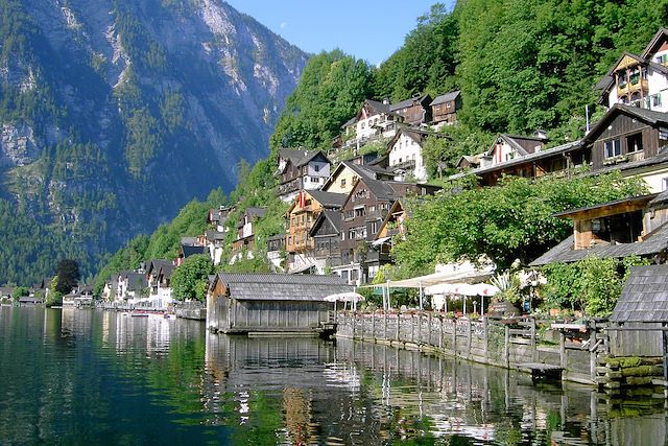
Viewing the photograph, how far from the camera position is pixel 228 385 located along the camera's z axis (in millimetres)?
28172

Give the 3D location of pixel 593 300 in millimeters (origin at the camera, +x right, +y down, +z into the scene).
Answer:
(11357, 3382, 30375)

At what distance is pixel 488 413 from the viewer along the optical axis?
2167cm

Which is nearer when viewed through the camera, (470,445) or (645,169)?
(470,445)

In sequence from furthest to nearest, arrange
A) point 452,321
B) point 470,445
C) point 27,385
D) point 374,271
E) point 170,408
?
1. point 374,271
2. point 452,321
3. point 27,385
4. point 170,408
5. point 470,445

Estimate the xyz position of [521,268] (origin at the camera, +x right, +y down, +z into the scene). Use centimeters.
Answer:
(1124, 276, 4162)

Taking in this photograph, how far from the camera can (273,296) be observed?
60438 millimetres

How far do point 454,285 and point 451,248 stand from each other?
323cm

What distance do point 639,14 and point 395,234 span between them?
37.9m

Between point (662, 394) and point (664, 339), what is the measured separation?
1835 mm

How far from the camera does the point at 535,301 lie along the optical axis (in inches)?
1615

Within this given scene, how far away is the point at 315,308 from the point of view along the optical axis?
6209cm

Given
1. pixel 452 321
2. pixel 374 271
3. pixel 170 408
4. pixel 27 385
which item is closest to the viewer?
pixel 170 408

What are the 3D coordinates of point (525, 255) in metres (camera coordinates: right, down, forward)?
(11.60, 1.96, 42.03)

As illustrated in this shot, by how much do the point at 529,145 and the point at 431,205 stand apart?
24003mm

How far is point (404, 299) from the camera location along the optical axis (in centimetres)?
5984

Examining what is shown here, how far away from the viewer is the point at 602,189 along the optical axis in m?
41.9

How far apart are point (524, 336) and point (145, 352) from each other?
82.1 feet

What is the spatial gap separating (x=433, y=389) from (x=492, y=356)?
7.72 metres

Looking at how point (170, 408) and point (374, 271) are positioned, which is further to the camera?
point (374, 271)

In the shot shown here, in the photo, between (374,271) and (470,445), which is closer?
(470,445)

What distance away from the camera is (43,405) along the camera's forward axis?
76.8 ft

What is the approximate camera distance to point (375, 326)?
5134cm
